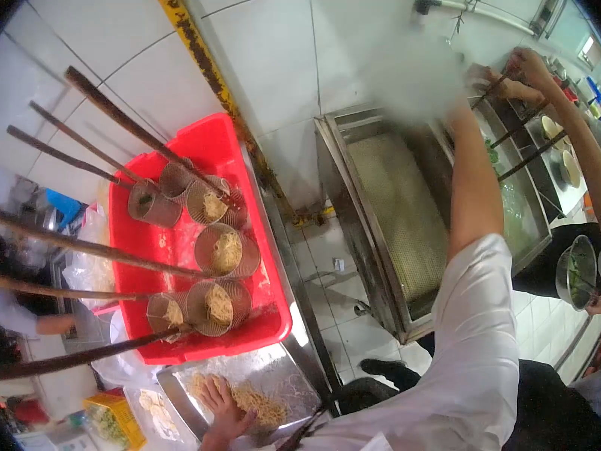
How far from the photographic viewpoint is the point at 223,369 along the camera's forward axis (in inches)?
17.36

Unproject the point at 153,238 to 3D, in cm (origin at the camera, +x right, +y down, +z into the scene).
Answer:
(-39.1, 3.6, 52.5)

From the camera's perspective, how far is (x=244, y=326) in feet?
1.50

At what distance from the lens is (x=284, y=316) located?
31.7cm

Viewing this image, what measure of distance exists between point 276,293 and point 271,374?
0.852 ft

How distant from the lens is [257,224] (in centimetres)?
35.1

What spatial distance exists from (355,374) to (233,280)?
3.558 feet

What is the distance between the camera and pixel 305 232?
50.55 inches

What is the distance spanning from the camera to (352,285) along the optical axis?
1.26m

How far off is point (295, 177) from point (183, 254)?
0.57m

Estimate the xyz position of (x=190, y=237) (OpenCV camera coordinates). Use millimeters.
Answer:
(-268, 29, 520)

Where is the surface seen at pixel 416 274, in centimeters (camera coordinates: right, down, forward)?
(32.0, 13.4, 57.1)

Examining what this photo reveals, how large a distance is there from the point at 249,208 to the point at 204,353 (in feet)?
0.85

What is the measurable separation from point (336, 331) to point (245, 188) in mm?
1094

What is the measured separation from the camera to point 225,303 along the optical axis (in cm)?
42.5

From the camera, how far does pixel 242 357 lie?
1.459 feet

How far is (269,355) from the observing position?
443mm
